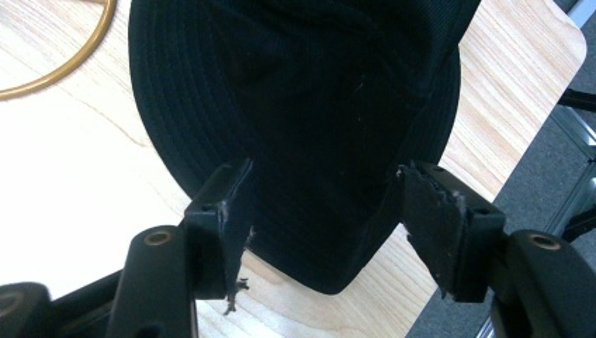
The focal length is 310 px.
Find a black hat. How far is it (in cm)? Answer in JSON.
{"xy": [307, 86], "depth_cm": 21.3}
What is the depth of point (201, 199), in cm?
7.7
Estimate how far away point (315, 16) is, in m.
0.214
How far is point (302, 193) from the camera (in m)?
0.207
